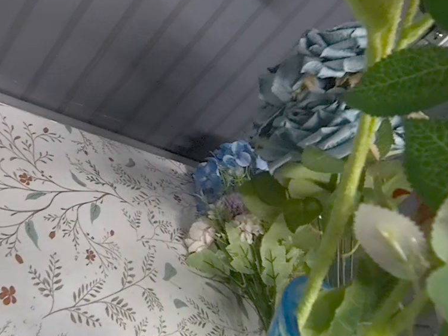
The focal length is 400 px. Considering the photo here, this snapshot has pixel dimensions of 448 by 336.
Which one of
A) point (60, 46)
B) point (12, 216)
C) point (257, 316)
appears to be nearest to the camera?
point (12, 216)

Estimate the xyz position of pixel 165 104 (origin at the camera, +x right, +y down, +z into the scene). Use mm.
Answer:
(-99, -97, 647)

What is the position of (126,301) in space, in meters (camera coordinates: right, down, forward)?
(-0.106, 0.133, 0.423)

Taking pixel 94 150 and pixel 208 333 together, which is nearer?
pixel 208 333

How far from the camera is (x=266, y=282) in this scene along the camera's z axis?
1.725 feet

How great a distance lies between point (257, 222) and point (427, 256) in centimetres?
38.8

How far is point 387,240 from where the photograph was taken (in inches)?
5.77

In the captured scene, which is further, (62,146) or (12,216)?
(62,146)

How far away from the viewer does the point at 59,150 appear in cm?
47.9

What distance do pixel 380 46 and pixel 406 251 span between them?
76 millimetres

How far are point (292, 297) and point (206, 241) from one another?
0.349 meters

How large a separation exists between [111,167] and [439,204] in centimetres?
45.1

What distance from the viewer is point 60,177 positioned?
453 mm

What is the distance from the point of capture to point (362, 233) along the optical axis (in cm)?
14.8

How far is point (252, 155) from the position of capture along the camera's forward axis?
0.661 meters

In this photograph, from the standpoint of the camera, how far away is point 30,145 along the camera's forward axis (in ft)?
1.467

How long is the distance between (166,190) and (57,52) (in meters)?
0.250

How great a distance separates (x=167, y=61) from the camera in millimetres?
584

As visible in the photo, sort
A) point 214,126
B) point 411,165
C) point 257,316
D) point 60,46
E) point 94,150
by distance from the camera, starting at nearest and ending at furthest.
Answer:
point 411,165 < point 60,46 < point 94,150 < point 257,316 < point 214,126

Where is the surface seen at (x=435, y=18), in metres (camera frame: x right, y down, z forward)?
(0.075, -0.052, 0.164)

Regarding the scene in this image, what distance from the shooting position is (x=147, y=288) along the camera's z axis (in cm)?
45.7

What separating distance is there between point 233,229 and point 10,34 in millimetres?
358

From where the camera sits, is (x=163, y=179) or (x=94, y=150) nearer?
(x=94, y=150)
